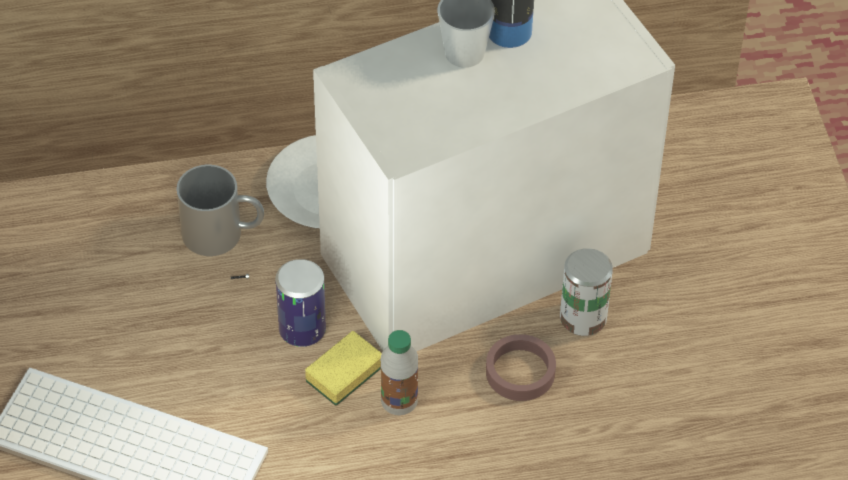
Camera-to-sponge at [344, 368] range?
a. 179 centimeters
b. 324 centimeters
b

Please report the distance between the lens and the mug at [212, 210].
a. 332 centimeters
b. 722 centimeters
a

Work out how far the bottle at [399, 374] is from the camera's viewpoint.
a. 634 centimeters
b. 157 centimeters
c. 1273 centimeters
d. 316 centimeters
d

